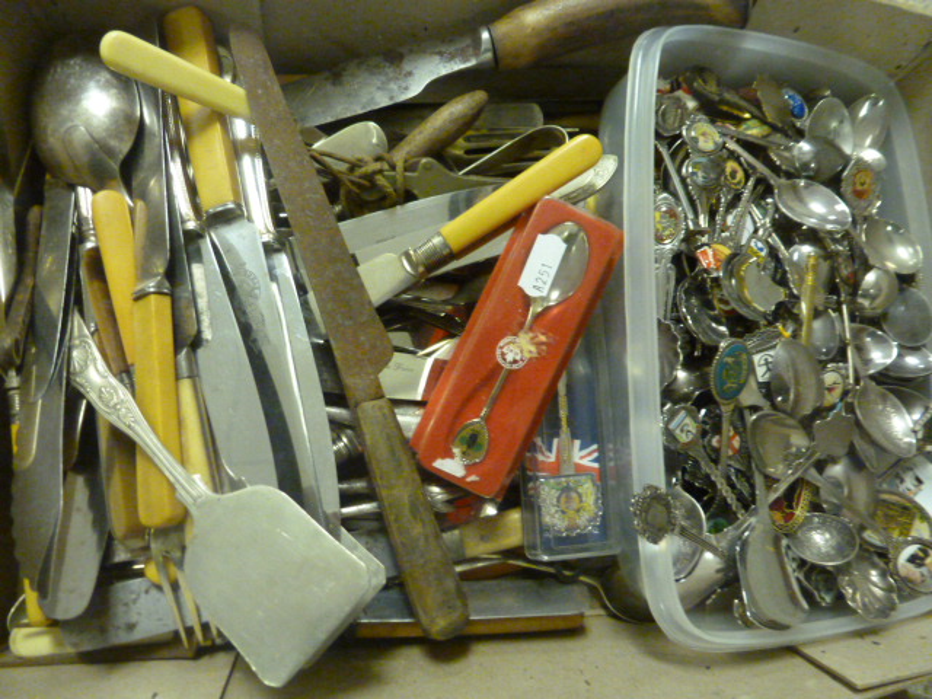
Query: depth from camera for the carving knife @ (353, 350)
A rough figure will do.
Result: around 35cm
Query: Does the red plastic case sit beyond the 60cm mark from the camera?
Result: nope
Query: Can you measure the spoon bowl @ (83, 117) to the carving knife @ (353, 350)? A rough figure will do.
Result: around 18cm
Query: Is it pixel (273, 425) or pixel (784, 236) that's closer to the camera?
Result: pixel (273, 425)
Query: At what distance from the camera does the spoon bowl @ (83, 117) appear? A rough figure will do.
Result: around 37cm
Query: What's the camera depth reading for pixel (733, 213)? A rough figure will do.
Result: around 45cm
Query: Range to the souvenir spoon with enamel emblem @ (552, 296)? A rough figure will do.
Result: around 37cm
